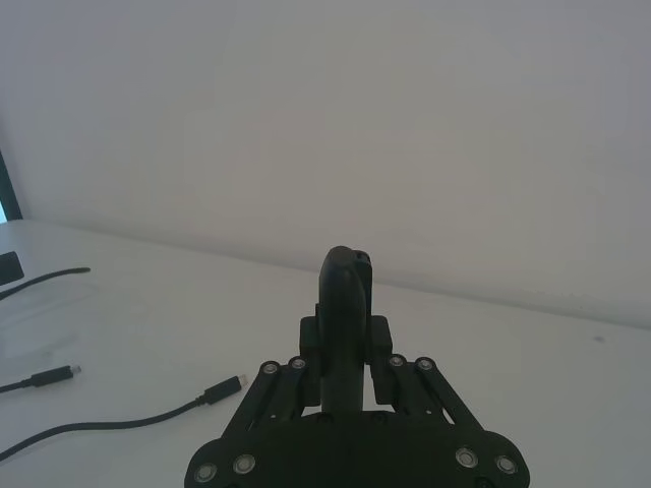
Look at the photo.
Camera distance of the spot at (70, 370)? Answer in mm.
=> 345 mm
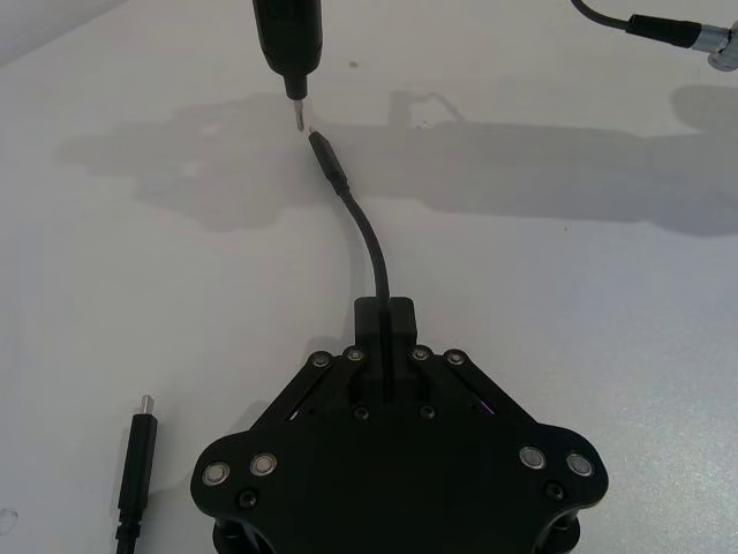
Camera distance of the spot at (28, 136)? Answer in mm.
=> 270 mm
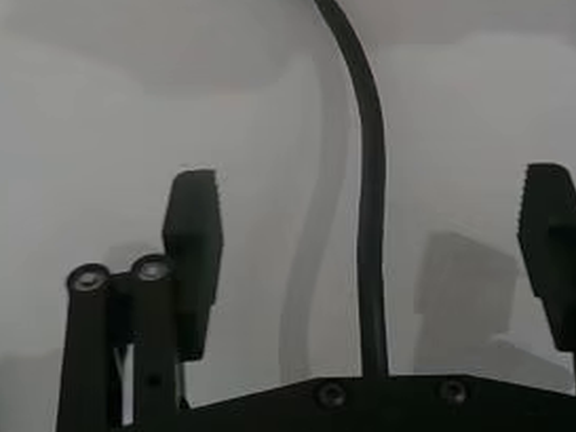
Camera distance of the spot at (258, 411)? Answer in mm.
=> 117 mm
